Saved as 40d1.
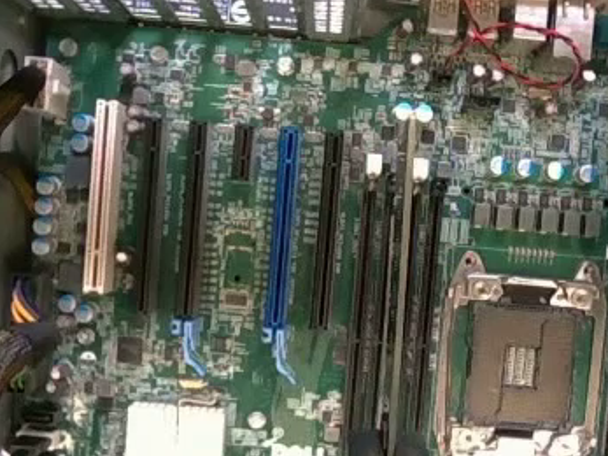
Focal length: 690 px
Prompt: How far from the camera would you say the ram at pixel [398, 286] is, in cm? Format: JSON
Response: {"estimate_cm": 32.0}

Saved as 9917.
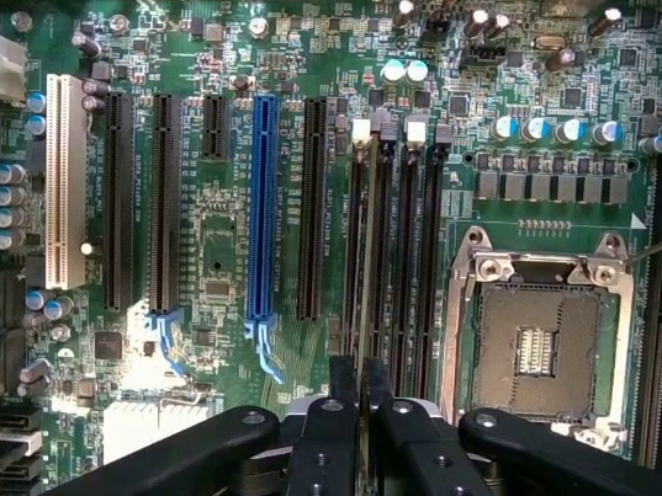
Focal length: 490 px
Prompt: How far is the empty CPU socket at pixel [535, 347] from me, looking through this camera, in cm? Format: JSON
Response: {"estimate_cm": 20.7}

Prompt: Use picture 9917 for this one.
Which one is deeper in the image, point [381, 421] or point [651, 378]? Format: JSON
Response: {"estimate": "point [651, 378]"}

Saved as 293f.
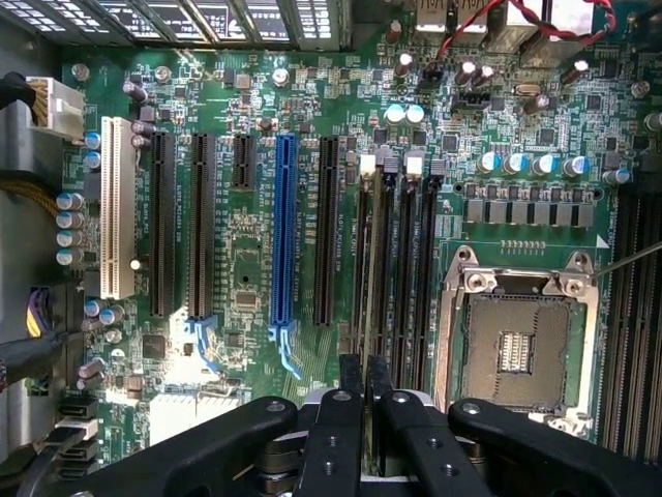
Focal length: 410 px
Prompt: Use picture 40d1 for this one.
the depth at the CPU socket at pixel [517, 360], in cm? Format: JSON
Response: {"estimate_cm": 31.9}

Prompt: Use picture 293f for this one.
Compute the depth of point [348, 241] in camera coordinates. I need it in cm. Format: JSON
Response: {"estimate_cm": 20.3}

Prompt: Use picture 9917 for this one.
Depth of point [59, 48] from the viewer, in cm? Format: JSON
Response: {"estimate_cm": 19.9}

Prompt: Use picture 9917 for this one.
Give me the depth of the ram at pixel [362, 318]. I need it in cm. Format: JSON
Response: {"estimate_cm": 20.1}

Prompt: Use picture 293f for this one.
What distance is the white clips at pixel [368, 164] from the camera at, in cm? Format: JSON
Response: {"estimate_cm": 18.2}

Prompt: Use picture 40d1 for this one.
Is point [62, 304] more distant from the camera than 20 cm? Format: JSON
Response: {"estimate": true}

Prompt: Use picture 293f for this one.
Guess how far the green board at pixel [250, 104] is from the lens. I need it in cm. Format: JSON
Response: {"estimate_cm": 20.0}

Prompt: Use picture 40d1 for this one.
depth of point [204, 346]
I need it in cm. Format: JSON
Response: {"estimate_cm": 32.5}

